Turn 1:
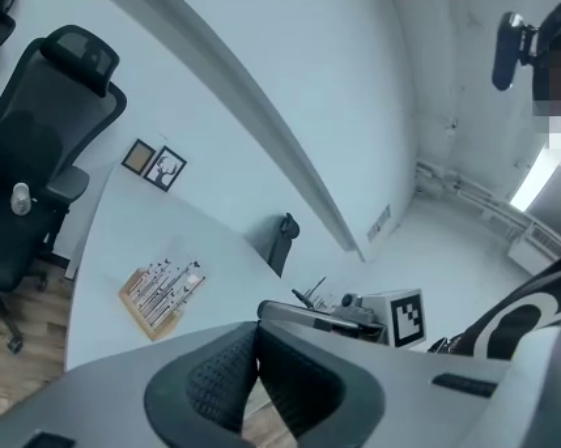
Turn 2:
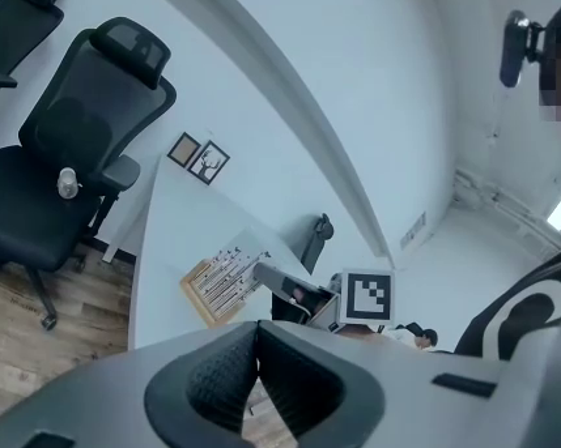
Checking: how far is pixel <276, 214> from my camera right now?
About 55.6 in.
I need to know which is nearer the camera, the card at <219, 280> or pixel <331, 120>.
The card at <219, 280>.
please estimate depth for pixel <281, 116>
About 41.8 in.
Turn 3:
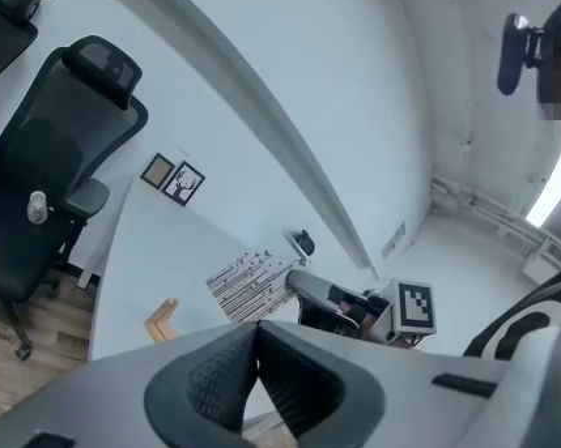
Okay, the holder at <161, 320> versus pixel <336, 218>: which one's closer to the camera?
The holder at <161, 320>.
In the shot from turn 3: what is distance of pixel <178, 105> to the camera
About 30.5 in.
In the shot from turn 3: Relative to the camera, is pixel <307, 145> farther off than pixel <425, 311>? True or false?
True.
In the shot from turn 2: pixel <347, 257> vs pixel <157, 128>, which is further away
Pixel <347, 257>.
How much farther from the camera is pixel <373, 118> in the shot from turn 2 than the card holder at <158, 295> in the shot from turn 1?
36.7 in.
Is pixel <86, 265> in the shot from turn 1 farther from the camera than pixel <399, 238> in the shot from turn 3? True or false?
False.
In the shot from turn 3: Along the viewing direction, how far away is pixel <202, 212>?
About 42.4 in.
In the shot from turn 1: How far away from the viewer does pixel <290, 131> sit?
About 43.8 in.
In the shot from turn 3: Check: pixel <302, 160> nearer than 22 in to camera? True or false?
False.
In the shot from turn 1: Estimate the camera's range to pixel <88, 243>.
About 10.6 in.
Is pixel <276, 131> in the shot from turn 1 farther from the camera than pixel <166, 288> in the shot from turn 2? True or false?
True.
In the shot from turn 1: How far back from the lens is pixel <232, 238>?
About 45.6 in.
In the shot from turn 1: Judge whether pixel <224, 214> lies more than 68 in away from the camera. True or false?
False.
